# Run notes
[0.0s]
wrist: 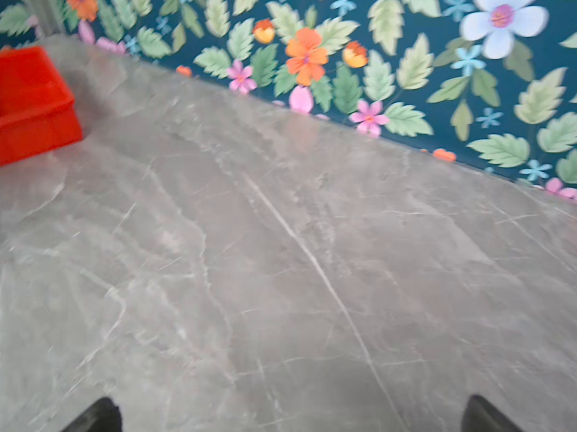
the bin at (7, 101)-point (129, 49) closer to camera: the bin at (7, 101)
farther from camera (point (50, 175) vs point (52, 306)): point (50, 175)
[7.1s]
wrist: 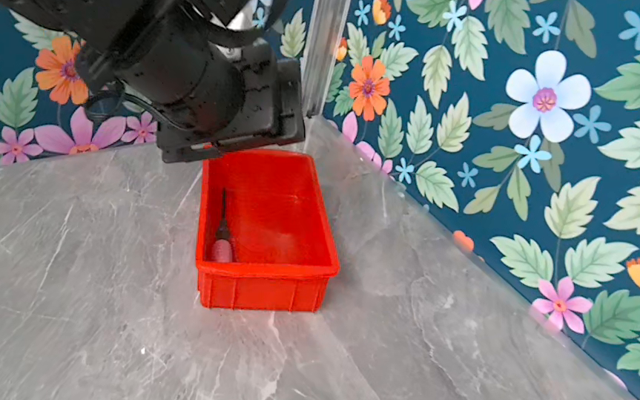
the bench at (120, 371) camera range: 15.4 inches
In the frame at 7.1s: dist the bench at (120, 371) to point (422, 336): 11.9 inches
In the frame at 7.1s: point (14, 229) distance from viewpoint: 18.9 inches
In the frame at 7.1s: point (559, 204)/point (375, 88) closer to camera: point (559, 204)
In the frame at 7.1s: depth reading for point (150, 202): 22.7 inches
